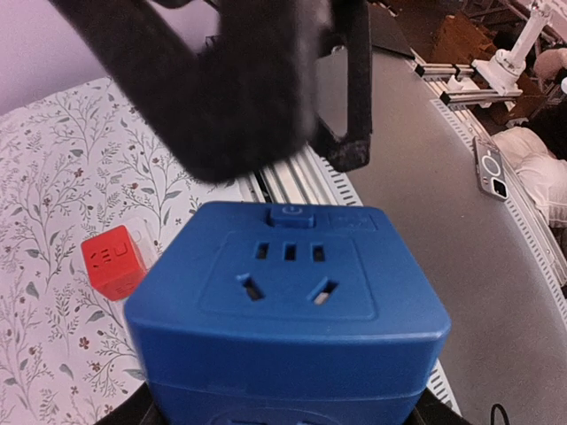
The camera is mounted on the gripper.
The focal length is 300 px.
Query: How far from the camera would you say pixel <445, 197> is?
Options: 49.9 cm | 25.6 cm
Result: 49.9 cm
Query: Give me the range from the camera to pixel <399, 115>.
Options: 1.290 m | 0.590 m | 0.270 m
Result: 0.590 m
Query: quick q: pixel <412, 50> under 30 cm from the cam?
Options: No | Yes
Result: No
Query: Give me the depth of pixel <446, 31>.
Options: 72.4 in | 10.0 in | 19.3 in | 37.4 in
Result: 72.4 in
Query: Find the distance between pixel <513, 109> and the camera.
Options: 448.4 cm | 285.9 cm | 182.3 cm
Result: 182.3 cm
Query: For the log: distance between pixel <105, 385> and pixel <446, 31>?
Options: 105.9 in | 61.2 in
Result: 105.9 in
